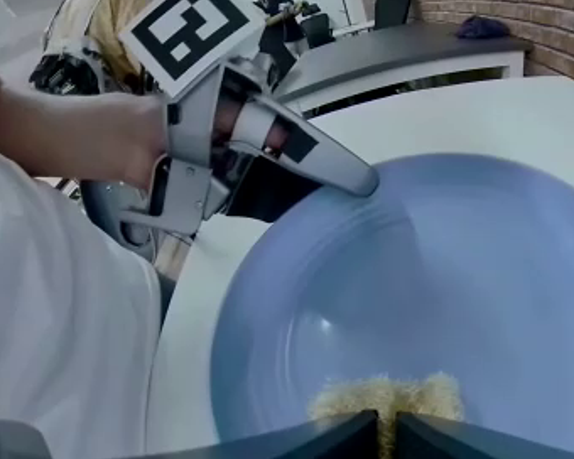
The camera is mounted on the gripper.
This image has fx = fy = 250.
Prompt: Is the point at [363, 68] more than 1000 millimetres from where the picture was taken? Write 1 for yes and 0 for no.
Response: 0

Prompt: Compute the depth of the plate at pixel [490, 289] in camera coordinates. Roughly is fine. Tell me briefly.
Response: Looks like 118 millimetres.

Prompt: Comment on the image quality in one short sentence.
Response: The image is somewhat soft, with a cool, muted colour tint.

Prompt: how far away is the sponge at pixel [385, 404] from the camera in this shot
Roughly is fine. Tell me briefly.
Response: Approximately 91 millimetres.

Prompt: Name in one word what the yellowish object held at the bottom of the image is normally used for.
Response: Cleaning

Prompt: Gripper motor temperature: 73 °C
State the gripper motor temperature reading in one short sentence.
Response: The gripper motor temperature is 73 °C.

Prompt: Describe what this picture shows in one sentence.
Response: A person wearing a hand-held gripper with a black-and-white square marker reaches to the rim of a blue plate on a white table, while a yellowish sponge is held by the gripper at the bottom of the view.

Prompt: How distant is the plate at pixel [490, 289] from the sponge at pixel [385, 404]? Roughly is fine. Tell me briefly.
Response: Around 98 millimetres.

